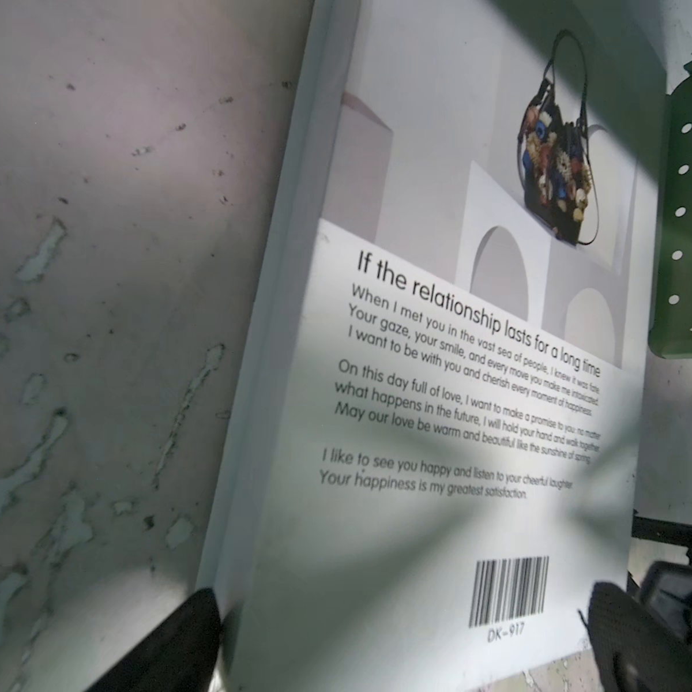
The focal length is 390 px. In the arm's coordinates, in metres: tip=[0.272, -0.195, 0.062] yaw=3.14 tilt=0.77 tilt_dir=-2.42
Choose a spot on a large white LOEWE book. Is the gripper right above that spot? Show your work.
Large white LOEWE book: pixel (424, 500)
Spot straight below the gripper: (372, 583)
Gap right in the image ≈ 0.017 m
Gap up in the image ≈ 0.017 m
Image right, in the arm's axes = (cos(yaw), sin(yaw)) = (cos(3.14), sin(3.14)) = (-1.000, 0.002)
Image up, in the arm's axes = (-sin(yaw), cos(yaw)) = (-0.002, -1.000)
Move = gap right · image right + gap up · image up = 0.017 · (-1.000, 0.002) + 0.017 · (-0.002, -1.000) = (-0.017, -0.017) m
Goal = tip + move = (0.272, -0.195) + (-0.017, -0.017) = (0.255, -0.212) m
Distance to move = √((-0.017)² + (-0.017)²) = 0.024 m
Lined up (within 0.02 m)? 0.024 ≥ 0.02, so no
